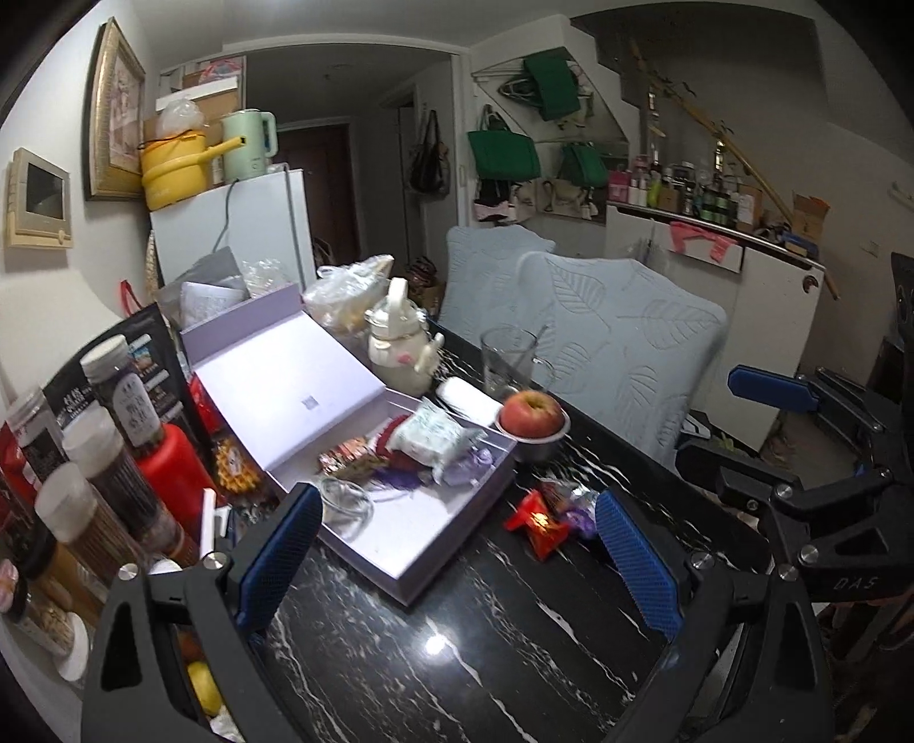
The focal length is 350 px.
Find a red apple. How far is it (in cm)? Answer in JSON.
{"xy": [531, 414], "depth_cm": 41.6}
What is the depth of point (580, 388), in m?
0.65
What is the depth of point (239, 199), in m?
0.79
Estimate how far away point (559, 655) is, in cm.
23.9
